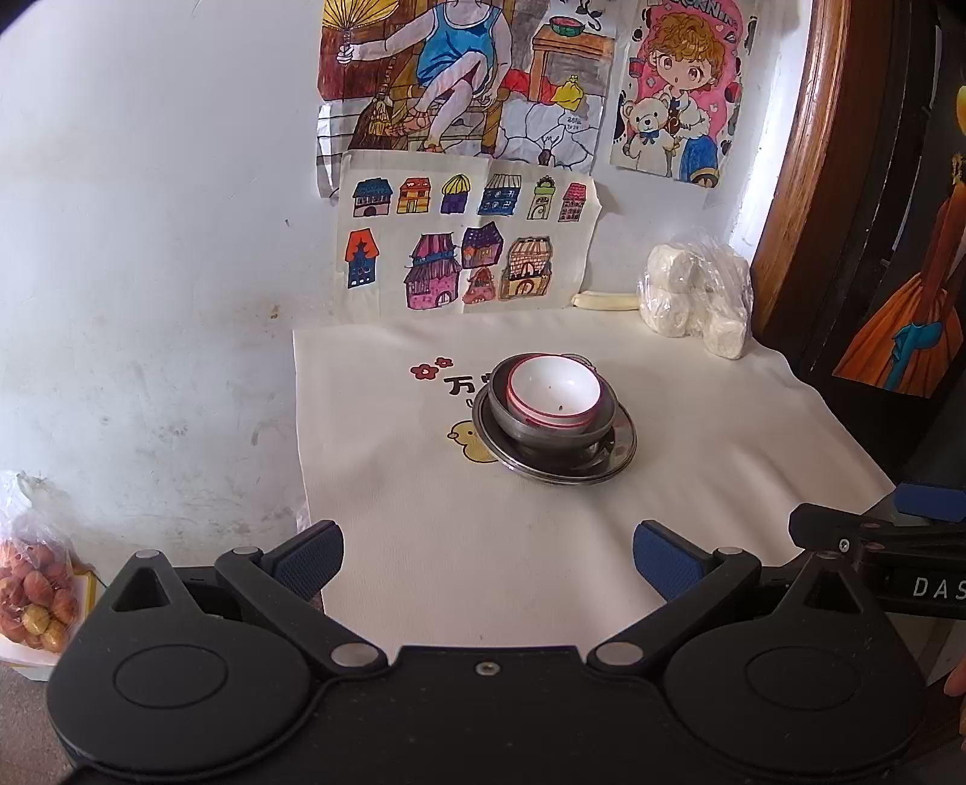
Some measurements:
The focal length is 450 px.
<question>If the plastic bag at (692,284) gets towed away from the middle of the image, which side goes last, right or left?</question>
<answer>left</answer>
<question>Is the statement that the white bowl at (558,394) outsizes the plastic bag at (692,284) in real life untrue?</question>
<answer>yes</answer>
